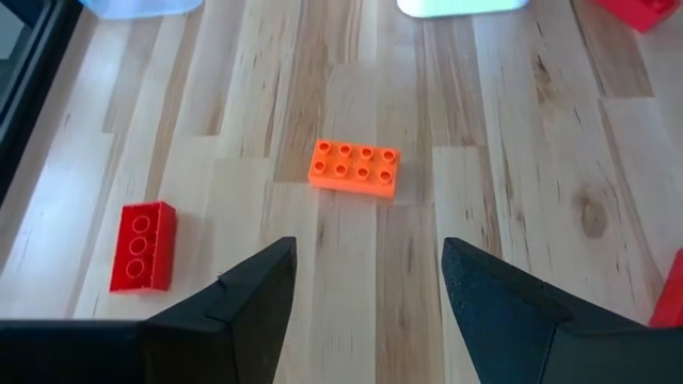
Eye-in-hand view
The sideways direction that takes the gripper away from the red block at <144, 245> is right.
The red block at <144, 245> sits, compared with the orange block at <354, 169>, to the left in the photo.
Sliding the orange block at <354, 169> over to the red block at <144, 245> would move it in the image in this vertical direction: down.
